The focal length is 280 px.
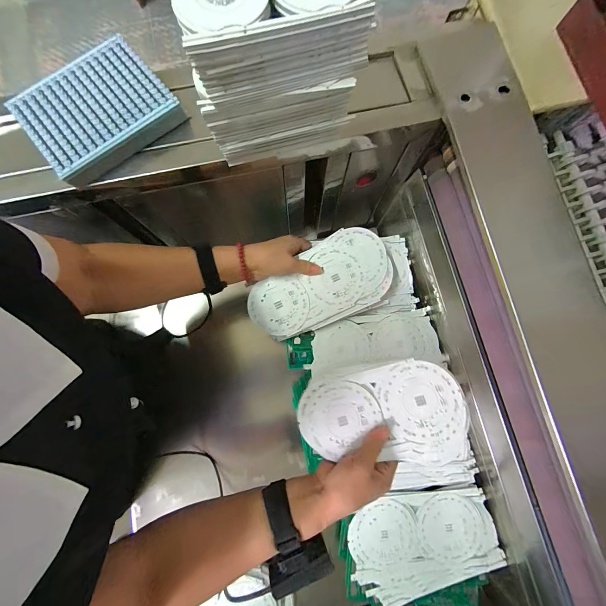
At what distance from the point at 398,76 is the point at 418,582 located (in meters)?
0.72

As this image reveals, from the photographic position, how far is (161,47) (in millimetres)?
1808

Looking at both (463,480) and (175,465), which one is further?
(175,465)

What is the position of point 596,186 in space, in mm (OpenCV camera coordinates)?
(412, -164, 398)

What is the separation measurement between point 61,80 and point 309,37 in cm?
31.0

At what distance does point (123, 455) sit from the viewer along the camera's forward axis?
458mm

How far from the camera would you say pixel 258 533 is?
30.1 cm

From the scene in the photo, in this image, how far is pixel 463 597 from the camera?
447 millimetres

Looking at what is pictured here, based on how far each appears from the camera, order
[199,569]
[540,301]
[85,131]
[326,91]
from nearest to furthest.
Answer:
[326,91] → [199,569] → [85,131] → [540,301]

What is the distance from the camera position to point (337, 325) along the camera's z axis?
1.595 feet

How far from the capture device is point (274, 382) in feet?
3.46

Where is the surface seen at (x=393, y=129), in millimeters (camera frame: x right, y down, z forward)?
(112, -215, 352)

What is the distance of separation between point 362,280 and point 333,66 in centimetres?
27.5

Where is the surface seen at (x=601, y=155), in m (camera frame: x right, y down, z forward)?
(0.429, -0.212, 0.408)

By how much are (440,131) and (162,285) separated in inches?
16.48

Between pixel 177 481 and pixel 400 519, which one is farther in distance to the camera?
pixel 177 481

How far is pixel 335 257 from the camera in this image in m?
0.45

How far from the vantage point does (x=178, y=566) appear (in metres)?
0.28

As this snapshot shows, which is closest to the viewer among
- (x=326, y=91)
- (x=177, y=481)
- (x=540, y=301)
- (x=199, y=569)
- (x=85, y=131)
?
(x=326, y=91)

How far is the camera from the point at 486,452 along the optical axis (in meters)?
0.46

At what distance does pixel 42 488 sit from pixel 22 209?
1.064 feet

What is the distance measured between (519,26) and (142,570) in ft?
2.46
